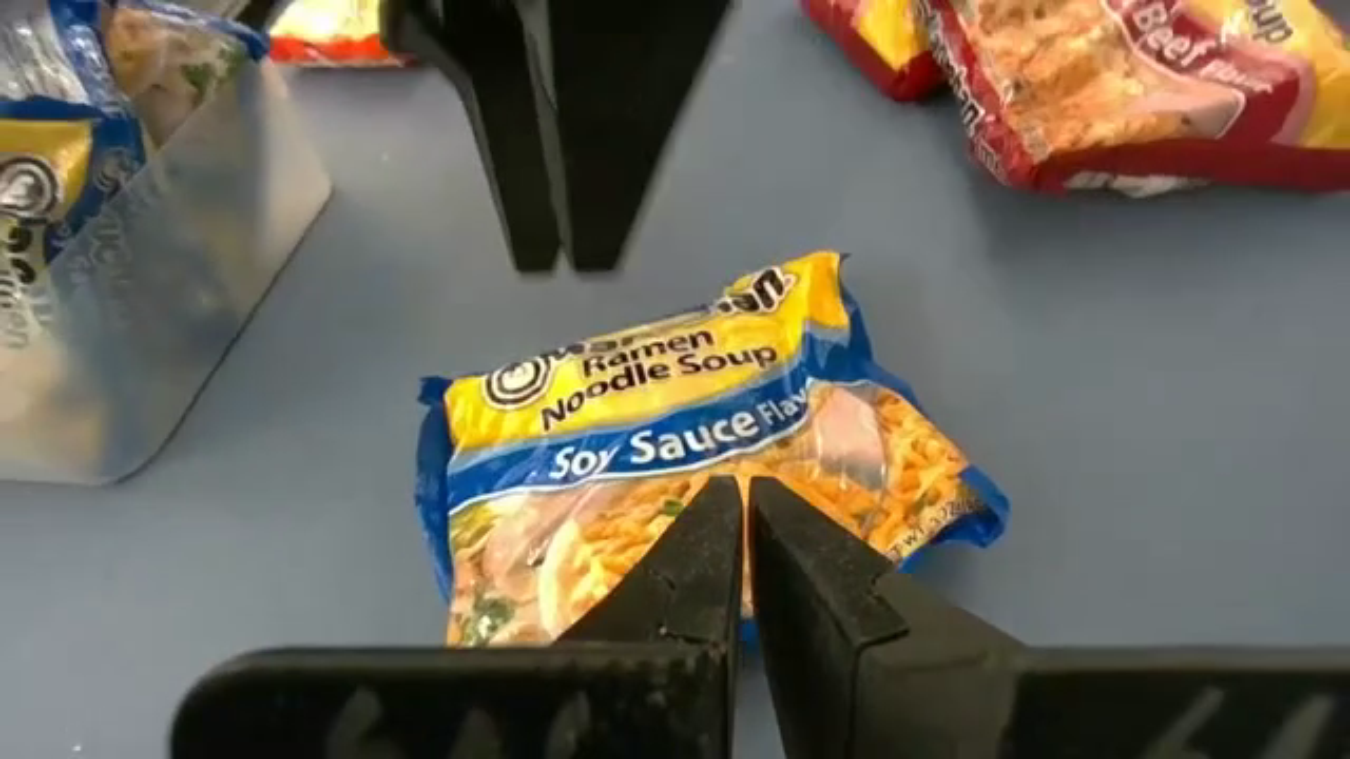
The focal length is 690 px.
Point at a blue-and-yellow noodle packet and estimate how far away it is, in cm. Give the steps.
Position in the image: (579, 441)
Endpoints: (418, 505), (912, 395)
Apparent size = √((912 − 418)² + (505 − 395)²) = 506 px
Actual size ≈ 13.0 cm
Distance from the camera = focal length × actual size ÷ apparent size = 690 × 13.0 ÷ 506 = 17.7 cm
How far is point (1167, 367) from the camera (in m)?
0.187
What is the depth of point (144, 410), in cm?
23.2
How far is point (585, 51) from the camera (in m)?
0.128
